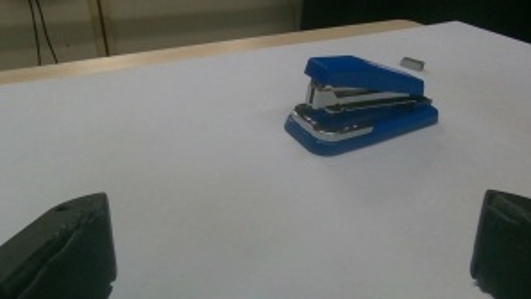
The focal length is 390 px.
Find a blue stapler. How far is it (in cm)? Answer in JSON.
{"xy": [369, 106], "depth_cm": 30.2}
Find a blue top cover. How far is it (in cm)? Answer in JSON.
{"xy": [338, 70], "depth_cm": 27.1}
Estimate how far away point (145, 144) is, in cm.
28.7
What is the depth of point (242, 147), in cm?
29.0
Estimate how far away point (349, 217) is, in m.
0.24
